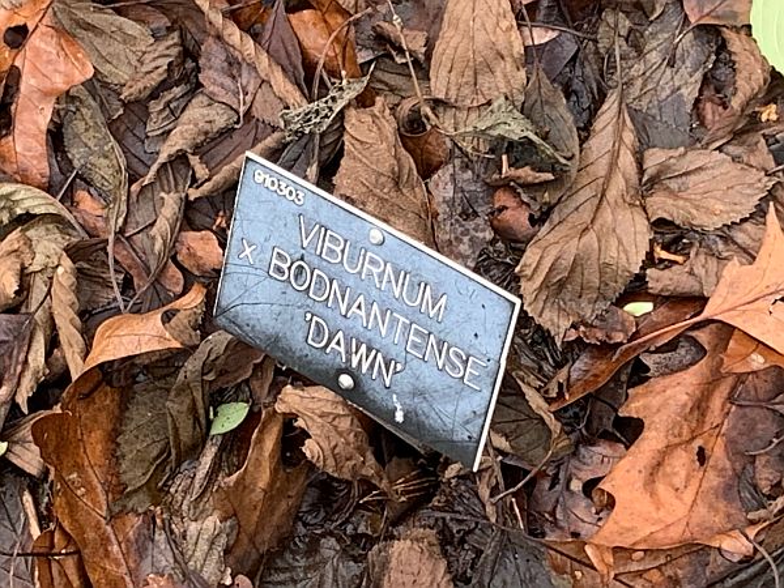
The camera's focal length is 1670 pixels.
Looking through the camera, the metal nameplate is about 48 cm away.
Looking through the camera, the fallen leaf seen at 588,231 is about 49 cm away.
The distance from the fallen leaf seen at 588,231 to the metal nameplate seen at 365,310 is 7 cm.
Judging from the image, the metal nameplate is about 9 cm long.
